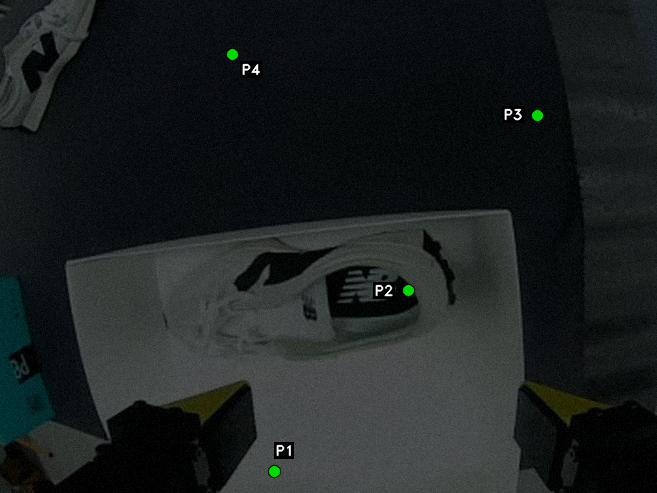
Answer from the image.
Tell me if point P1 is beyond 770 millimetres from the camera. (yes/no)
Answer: no
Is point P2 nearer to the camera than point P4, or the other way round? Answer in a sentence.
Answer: Of point P2 and point P4, the one nearer the lens is point P2.
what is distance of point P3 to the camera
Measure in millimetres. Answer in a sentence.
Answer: Measured from the camera, point P3 is 306 millimetres away.
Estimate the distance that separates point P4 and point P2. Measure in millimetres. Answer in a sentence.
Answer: As the crow flies, point P4 to point P2 is 325 millimetres.
